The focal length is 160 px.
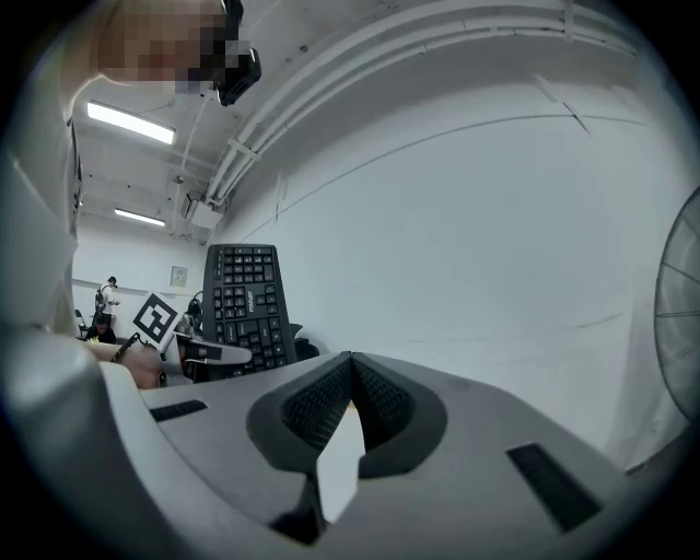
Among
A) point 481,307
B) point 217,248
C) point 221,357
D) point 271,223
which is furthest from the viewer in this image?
point 271,223

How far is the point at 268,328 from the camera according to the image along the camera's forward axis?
276mm

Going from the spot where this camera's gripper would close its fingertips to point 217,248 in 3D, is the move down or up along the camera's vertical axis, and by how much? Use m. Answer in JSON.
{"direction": "up", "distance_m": 0.108}

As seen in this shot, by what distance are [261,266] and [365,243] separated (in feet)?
2.038

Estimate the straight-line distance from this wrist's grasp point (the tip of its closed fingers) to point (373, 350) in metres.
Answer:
0.726

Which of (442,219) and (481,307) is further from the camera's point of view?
(442,219)

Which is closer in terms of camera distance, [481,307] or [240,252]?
[240,252]

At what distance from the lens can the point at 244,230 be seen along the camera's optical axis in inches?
76.28

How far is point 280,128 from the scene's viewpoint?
3.451 ft

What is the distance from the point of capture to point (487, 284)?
525 mm

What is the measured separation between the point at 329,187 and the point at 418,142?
25.08 inches

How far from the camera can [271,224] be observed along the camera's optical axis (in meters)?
1.478

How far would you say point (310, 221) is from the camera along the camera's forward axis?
114.1 centimetres

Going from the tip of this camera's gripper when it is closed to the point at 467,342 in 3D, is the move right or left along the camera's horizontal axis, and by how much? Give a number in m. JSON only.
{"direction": "right", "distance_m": 0.457}

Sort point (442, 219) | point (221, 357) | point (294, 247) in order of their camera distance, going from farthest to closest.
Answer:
1. point (294, 247)
2. point (442, 219)
3. point (221, 357)

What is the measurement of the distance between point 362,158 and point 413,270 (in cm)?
81.4

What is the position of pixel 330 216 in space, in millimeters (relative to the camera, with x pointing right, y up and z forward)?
(-134, 388, 1028)

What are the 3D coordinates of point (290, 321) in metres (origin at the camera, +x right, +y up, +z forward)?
(-0.441, -0.325, 1.129)

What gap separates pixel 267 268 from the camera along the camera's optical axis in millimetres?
316

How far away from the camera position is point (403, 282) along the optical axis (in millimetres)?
721

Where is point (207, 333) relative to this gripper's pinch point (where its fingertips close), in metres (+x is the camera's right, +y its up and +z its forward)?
(-0.241, -0.045, 0.115)

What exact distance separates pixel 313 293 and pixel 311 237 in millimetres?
387

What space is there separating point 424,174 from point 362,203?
37.0cm

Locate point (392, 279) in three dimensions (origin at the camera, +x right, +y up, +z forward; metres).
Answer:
(0.188, -0.016, 0.752)

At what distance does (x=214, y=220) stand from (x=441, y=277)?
3542 millimetres

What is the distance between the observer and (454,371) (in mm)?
547

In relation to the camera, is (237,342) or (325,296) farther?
(325,296)
